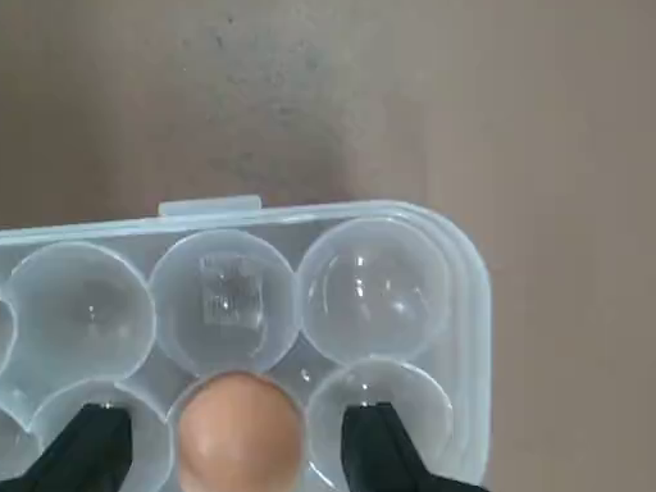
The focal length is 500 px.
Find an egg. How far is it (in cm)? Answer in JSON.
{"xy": [240, 424], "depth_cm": 15.1}
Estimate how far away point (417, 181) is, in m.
0.179
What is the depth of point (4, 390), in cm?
16.9
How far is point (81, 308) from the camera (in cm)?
17.3
